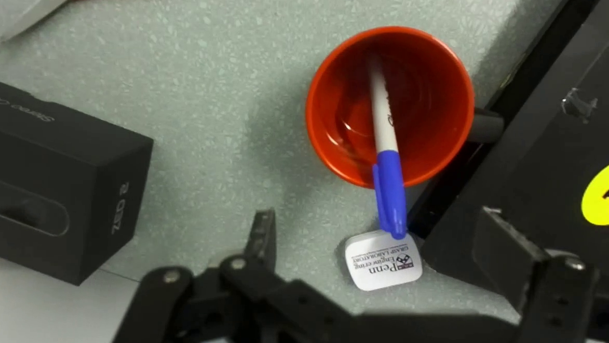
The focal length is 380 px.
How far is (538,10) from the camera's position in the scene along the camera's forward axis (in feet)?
0.837

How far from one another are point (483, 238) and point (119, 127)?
28.4 centimetres

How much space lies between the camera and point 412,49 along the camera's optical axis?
0.215 metres

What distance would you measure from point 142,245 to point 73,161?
132 millimetres

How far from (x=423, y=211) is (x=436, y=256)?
5.5 cm

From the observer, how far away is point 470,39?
10.45 inches

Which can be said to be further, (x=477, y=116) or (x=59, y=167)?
(x=59, y=167)

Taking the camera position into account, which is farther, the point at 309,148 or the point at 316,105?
the point at 309,148

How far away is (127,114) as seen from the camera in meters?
0.313

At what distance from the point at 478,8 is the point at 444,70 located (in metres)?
0.086

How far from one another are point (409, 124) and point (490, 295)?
179 mm

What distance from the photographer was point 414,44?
0.205 meters

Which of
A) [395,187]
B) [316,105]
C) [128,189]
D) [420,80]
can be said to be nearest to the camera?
[395,187]

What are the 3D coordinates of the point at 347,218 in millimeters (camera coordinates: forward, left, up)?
(319, -36, -39)

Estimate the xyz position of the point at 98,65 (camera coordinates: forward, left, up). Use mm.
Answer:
(303, 163, 84)

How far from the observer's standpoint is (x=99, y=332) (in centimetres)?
39.4

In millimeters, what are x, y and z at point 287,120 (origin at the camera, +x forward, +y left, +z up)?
(299, 13, 40)

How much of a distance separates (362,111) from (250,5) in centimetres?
11.1

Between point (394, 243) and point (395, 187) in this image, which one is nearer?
point (395, 187)

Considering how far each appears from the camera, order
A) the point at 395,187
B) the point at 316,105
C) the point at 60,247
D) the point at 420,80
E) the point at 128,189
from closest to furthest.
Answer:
the point at 395,187 → the point at 316,105 → the point at 420,80 → the point at 60,247 → the point at 128,189

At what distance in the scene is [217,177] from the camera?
0.322 metres

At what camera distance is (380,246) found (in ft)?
1.019

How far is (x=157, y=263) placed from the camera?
358mm
